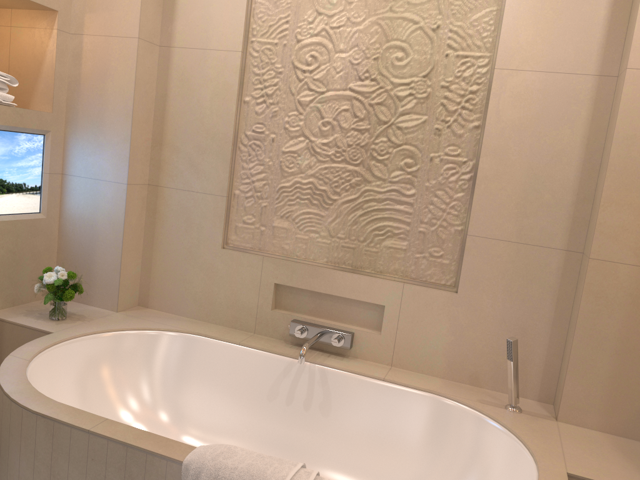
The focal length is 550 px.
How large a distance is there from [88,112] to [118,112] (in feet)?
0.54

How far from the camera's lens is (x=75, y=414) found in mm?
1611

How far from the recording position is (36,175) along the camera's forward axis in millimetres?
2505

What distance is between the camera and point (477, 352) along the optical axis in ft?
7.26

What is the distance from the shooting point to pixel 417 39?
2.20 m

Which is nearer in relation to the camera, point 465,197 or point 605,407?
point 605,407

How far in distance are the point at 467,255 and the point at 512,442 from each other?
0.70 metres

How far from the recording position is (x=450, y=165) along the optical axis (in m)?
2.21

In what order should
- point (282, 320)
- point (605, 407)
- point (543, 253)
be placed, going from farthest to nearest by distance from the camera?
point (282, 320) → point (543, 253) → point (605, 407)

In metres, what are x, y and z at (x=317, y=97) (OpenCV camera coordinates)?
(-0.01, -0.61, 2.36)

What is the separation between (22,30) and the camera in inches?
99.2

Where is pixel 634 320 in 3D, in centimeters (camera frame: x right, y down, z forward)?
(107, 27, 189)

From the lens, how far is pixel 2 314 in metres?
2.36

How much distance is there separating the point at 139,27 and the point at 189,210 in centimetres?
83

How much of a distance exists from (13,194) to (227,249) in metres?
0.95

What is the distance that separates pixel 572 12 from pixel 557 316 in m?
1.12

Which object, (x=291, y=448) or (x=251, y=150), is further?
(x=251, y=150)

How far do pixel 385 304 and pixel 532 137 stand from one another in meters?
0.87

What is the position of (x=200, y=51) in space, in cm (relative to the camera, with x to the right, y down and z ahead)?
(-53, -85, 249)

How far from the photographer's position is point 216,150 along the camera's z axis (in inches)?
98.8

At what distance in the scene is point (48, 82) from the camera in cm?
250

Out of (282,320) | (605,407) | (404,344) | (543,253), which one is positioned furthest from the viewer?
(282,320)

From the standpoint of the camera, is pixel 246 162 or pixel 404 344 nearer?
pixel 404 344
